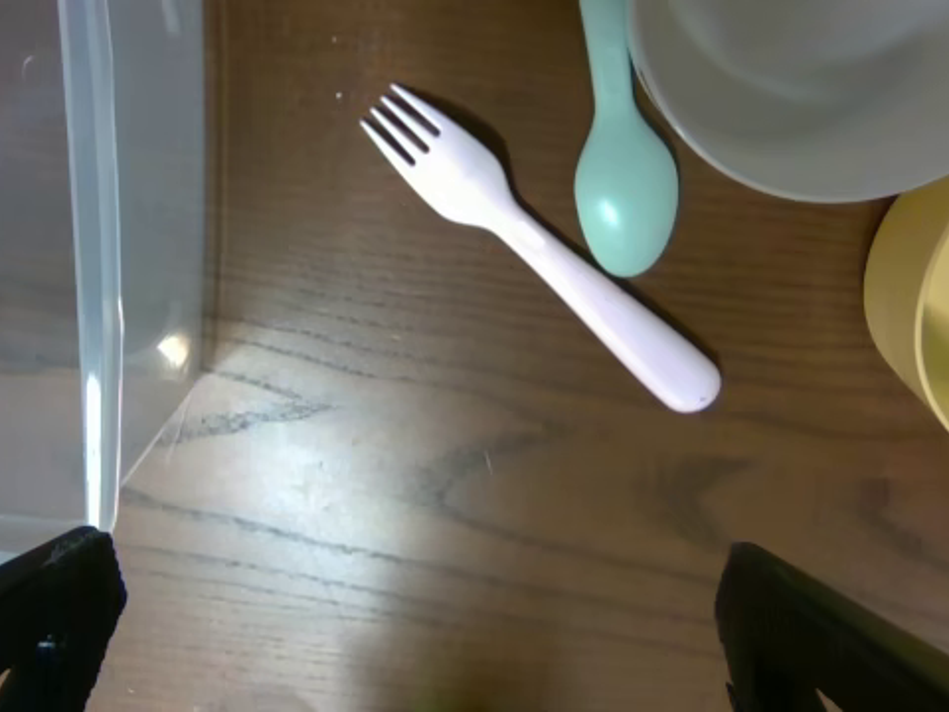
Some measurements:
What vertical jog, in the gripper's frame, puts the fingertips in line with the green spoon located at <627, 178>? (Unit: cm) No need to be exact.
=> Go 4 cm up.
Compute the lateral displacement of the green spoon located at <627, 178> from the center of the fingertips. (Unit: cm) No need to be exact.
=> 7 cm to the right, more or less.
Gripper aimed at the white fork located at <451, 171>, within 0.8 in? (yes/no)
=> no
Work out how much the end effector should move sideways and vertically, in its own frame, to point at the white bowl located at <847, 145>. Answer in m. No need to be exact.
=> To center the white bowl located at <847, 145> on the tool axis, the gripper moves 0.13 m to the right and 0.05 m up.
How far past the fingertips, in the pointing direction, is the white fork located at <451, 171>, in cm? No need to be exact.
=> 14 cm from the fingertips.
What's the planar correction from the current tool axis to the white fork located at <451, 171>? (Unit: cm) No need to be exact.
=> It's 1 cm to the right and 4 cm up.
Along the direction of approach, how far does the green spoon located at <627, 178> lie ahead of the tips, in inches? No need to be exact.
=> About 6 in.
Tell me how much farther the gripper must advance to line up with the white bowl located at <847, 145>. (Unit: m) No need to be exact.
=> Approx. 0.12 m.
